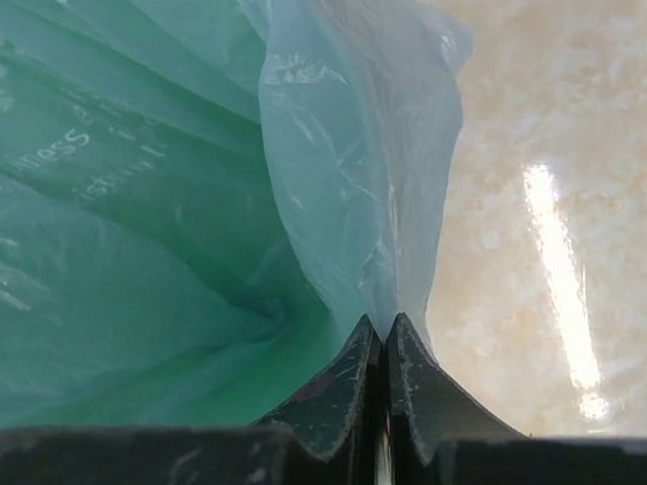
Tell me the distance from the viewpoint to the spot at pixel <127, 45>. I need it in cm. A rough figure will do.
32 cm

Tell me the distance from the viewpoint to the spot at pixel <437, 422>. I need it in cm. A rough figure will do.
7 cm

Tell me the distance from the viewpoint to the spot at pixel <151, 351>. I need it in cm. A rough figure will do.
34 cm

Tell me the distance from the viewpoint to the spot at pixel <450, 331>. I need it in cm. A rough figure will do.
38 cm

Tell me the distance from the viewpoint to the spot at pixel <540, 299>. I need it in cm. A rough figure will do.
37 cm

Tell me the distance from the viewpoint to the spot at pixel <316, 431>. I need it in cm. A rough figure will do.
7 cm

